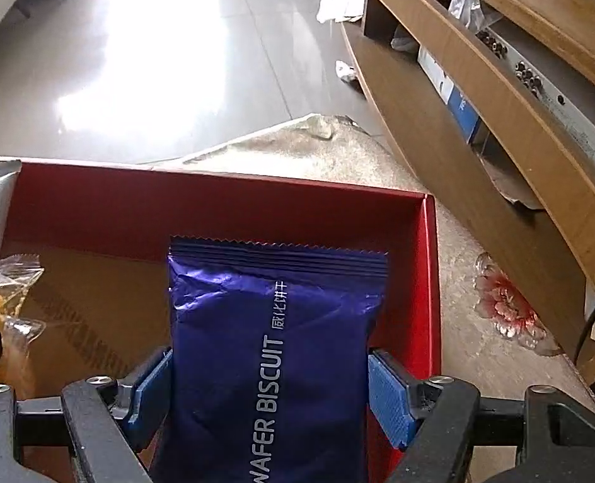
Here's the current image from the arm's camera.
Along the camera's viewing axis, the surface at 68,357 is 0.225 metres out.
Of the surface at 482,67 and the surface at 213,421, the one in front from the camera's view is the surface at 213,421.
Of the surface at 206,257 and the surface at 212,102, the one nearer the lens is the surface at 206,257.
The camera's distance to the surface at 479,54 comes out to 0.397 metres.
